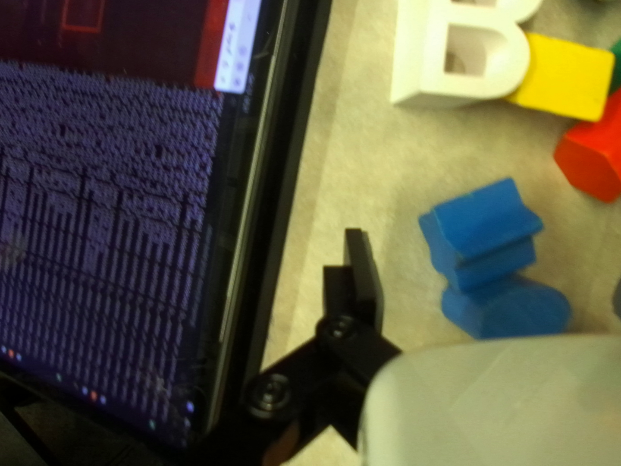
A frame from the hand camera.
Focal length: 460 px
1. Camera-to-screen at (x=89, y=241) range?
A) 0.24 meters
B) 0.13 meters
A)
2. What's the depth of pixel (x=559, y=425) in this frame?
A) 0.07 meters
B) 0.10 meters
A)
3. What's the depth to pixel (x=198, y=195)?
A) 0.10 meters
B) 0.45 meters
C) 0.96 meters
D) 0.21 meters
D)
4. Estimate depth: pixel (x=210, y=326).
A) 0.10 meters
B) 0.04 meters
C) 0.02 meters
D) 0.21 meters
D)
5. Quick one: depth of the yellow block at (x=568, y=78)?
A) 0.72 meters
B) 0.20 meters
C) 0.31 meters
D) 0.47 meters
B)
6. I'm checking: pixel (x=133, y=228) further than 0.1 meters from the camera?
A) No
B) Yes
B)
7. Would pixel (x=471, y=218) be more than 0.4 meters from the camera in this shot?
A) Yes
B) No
B)
